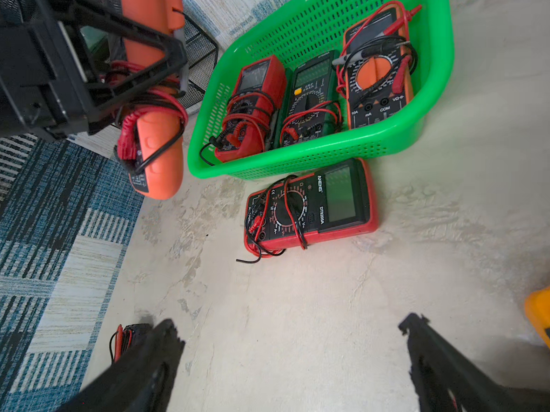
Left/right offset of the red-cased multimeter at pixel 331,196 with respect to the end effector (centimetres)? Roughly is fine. right: 5
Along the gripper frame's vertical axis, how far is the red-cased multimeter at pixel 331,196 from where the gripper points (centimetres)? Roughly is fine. down: 4
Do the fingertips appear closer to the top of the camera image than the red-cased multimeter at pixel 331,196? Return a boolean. False
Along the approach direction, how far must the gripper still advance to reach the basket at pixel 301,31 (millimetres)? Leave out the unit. 409
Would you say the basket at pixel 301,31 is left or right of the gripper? right
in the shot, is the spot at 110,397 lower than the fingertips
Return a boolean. True
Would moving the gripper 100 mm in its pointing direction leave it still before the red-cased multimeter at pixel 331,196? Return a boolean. True
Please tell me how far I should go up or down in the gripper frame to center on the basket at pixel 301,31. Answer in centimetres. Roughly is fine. up: 15
